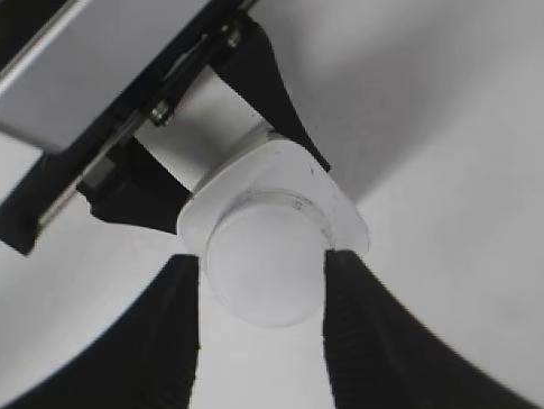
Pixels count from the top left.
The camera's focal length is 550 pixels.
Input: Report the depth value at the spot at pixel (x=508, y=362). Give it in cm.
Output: 29.6
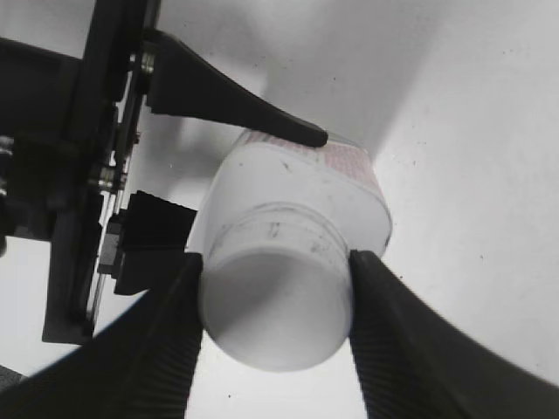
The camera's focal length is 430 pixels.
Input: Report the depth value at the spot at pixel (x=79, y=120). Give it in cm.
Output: 12.9
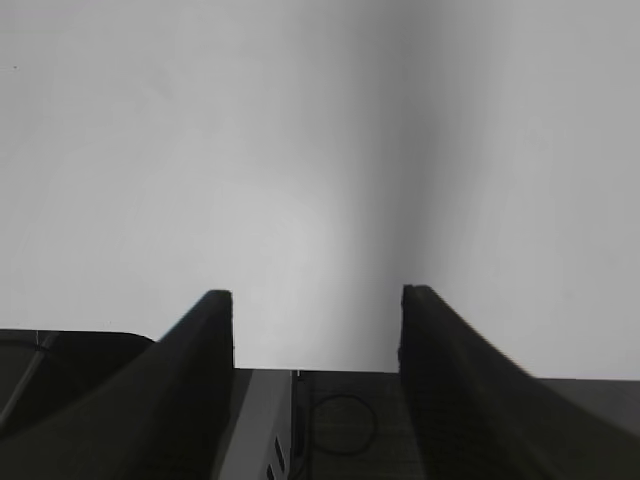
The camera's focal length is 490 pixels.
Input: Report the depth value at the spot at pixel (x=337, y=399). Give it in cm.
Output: 108.0
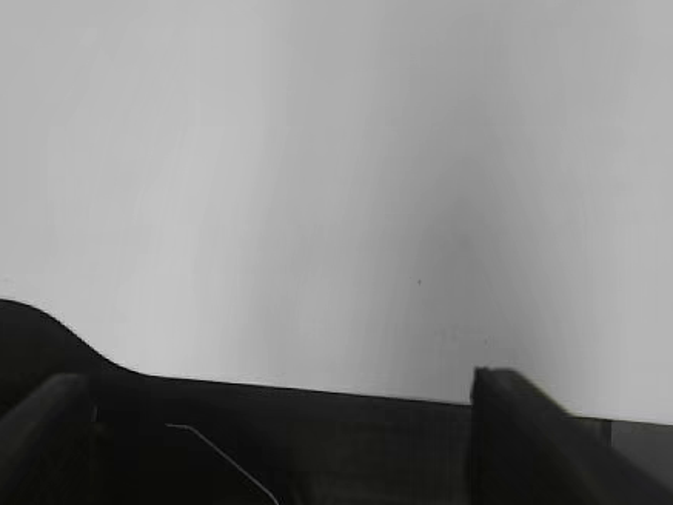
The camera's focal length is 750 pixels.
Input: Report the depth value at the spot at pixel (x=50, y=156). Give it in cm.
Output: 29.9
